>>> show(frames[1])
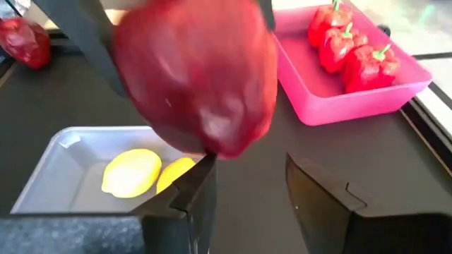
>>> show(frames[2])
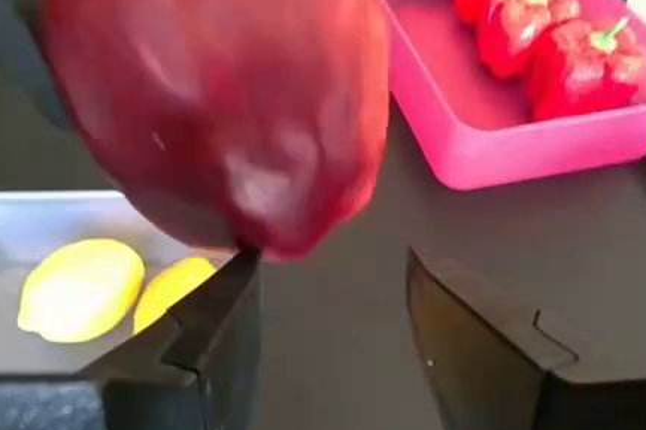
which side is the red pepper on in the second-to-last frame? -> right
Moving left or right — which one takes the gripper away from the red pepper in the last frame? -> left
